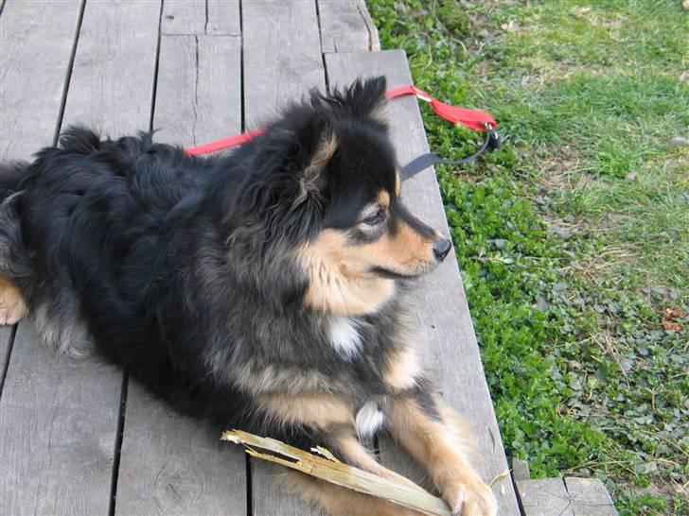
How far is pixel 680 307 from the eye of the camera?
3791 millimetres

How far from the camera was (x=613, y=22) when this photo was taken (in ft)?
18.9

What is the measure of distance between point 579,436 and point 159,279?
6.34ft

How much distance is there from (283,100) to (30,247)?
5.95ft

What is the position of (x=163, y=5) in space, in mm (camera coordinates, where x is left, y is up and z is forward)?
(1261, 1761, 5031)

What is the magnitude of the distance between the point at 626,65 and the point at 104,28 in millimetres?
3700

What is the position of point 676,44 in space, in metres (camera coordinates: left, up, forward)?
(-2.50, 1.61, 5.45)

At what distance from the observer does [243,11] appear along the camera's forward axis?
16.5 ft

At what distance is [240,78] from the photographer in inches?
176

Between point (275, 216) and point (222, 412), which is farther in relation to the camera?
point (222, 412)

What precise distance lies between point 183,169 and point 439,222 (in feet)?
4.43

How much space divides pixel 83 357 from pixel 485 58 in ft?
12.5

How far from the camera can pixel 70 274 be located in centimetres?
305

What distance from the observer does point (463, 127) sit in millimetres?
4621

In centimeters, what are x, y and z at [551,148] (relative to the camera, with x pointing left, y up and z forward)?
(-135, 71, 473)

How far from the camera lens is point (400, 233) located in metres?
2.57

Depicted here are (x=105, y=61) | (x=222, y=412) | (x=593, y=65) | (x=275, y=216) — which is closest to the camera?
(x=275, y=216)

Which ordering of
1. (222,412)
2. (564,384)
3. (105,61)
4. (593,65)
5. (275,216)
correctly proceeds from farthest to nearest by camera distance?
1. (593,65)
2. (105,61)
3. (564,384)
4. (222,412)
5. (275,216)

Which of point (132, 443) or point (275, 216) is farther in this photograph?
point (132, 443)

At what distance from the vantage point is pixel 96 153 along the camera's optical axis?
3100 millimetres

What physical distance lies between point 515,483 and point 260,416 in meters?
1.01

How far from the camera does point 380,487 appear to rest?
7.96 ft
